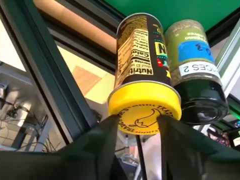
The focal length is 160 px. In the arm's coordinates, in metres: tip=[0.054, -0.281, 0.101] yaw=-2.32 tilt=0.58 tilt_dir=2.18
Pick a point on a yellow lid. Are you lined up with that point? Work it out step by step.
Yellow lid: pixel (144, 117)
Where the gripper would land: (133, 119)
Offset right in the picture ~ 0.007 m
Offset up in the picture ~ 0.006 m
Picture right, in the arm's axes = (cos(yaw), sin(yaw)) = (cos(-2.32), sin(-2.32)) = (-0.681, -0.732)
Picture up, in the arm's axes = (-sin(yaw), cos(yaw)) = (0.732, -0.681)
Move = offset right * picture right + offset up * picture up = 0.007 * (-0.681, -0.732) + 0.006 * (0.732, -0.681) = (0.000, -0.009) m
Goal = tip + move = (0.054, -0.281) + (0.000, -0.009) = (0.054, -0.290) m
Length of the move = sqrt(0.000**2 + (-0.009)**2) = 0.009 m
Lined up (within 0.02 m)? 0.009 < 0.02, so yes
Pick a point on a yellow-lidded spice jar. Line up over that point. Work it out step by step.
Yellow-lidded spice jar: pixel (143, 70)
Where the gripper would land: (133, 119)
Offset right in the picture ~ 0.003 m
Offset up in the picture ~ 0.025 m
Picture right, in the arm's axes = (cos(yaw), sin(yaw)) = (cos(-2.32), sin(-2.32)) = (-0.681, -0.732)
Picture up, in the arm's axes = (-sin(yaw), cos(yaw)) = (0.732, -0.681)
Move = offset right * picture right + offset up * picture up = 0.003 * (-0.681, -0.732) + 0.025 * (0.732, -0.681) = (0.016, -0.019) m
Goal = tip + move = (0.054, -0.281) + (0.016, -0.019) = (0.070, -0.300) m
Length of the move = sqrt(0.016**2 + (-0.019)**2) = 0.025 m
Lined up to begin with (within 0.02 m)? 0.025 >= 0.02, so no
